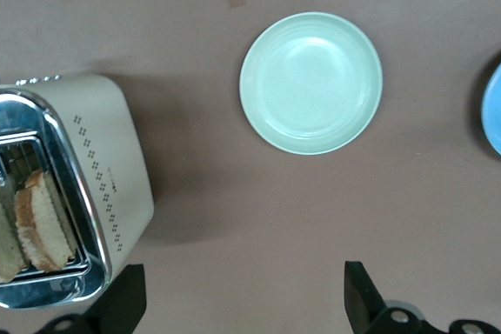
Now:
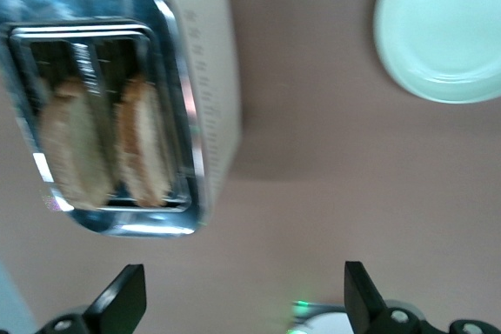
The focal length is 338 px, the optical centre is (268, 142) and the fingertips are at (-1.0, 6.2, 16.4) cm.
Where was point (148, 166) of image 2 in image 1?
[45, 235]
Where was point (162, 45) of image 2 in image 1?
[50, 144]
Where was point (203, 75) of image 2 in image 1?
[92, 160]
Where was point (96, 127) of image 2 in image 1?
[4, 212]
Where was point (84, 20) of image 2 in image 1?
out of view
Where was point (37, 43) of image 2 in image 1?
out of view
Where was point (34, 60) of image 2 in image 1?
out of view
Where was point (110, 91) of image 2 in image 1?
[16, 183]
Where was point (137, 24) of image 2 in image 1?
[31, 132]
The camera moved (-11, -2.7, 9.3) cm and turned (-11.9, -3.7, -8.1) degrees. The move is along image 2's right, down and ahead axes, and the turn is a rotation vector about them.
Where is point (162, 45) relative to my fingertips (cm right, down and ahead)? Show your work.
Same point in image 1: (50, 144)
Lens distortion: small
Without the rotation = (50, 144) rotated by (11.9, 3.7, 8.1) degrees = (81, 45)
Parallax in x = 81 - 162 = -81 px
Pixels from centre = 81 - 268 = -187 px
Depth = (focal length * move right - pixels from centre * move ahead) / parallax = (338 * (-11) - (-187) * 9.3) / (-81) = (-3718 - (-1739.1)) / (-81) = -1978.9 / (-81) = 24.4 cm
Right of the camera = (x - centre x) * depth / focal length = (162 - 268) * 24.4 / 338 = -7.7 cm
Down from the camera = (y - centre y) * depth / focal length = (45 - 142) * 24.4 / 338 = -7.0 cm
Offset = (right, down, depth) - fingertips = (-7.7, -7.0, 24.4) - (-1.0, 6.2, 16.4) = (-6.7, -13.2, 8.0) cm
Between the fingers? no
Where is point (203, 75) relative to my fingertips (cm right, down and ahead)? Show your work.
Same point in image 1: (92, 160)
Lens distortion: small
Without the rotation = (92, 160) rotated by (11.9, 3.7, 8.1) degrees = (120, 67)
Parallax in x = 120 - 203 = -83 px
Pixels from centre = 120 - 268 = -148 px
Depth = (focal length * move right - pixels from centre * move ahead) / parallax = (338 * (-11) - (-148) * 9.3) / (-83) = (-3718 - (-1376.4)) / (-83) = -2341.6 / (-83) = 28.2 cm
Right of the camera = (x - centre x) * depth / focal length = (203 - 268) * 28.2 / 338 = -5.4 cm
Down from the camera = (y - centre y) * depth / focal length = (75 - 142) * 28.2 / 338 = -5.6 cm
Offset = (right, down, depth) - fingertips = (-5.4, -5.6, 28.2) - (-1.0, 6.2, 16.4) = (-4.4, -11.8, 11.8) cm
Between the fingers? no
